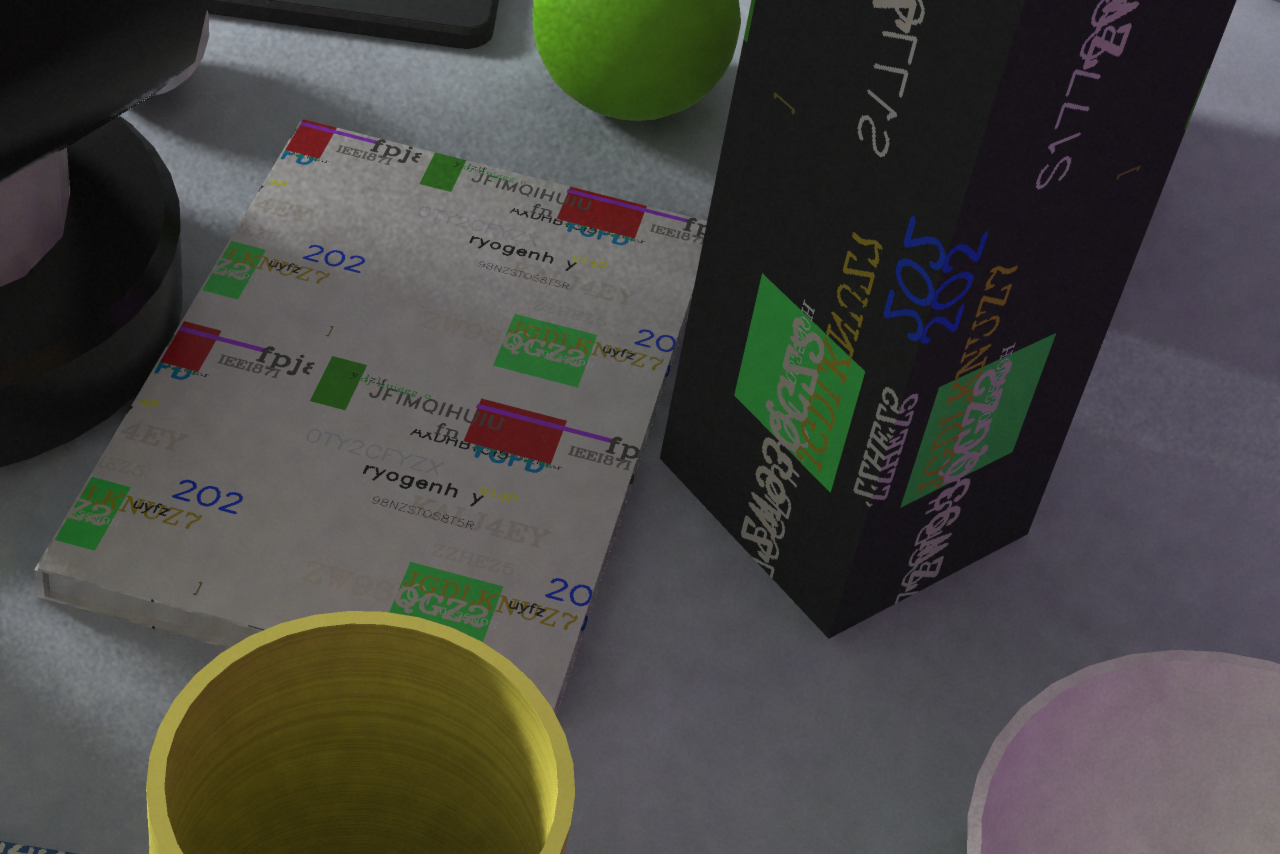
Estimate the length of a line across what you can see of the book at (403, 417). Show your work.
Actual span ≈ 12.8 cm
Edge pixels: (163, 352), (633, 480)
Span in the image = √((633 - 163)² + (480 - 352)²) = 487 px
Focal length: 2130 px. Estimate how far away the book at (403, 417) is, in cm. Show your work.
Distance from the camera = focal length × actual span / span in the image = 2130 × 12.8 / 487 = 56.0 cm
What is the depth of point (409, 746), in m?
0.42
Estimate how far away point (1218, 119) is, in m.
0.72
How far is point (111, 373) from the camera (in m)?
0.54
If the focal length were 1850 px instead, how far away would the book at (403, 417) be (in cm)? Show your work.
Distance from the camera = focal length × actual span / span in the image = 1850 × 12.8 / 487 = 48.6 cm
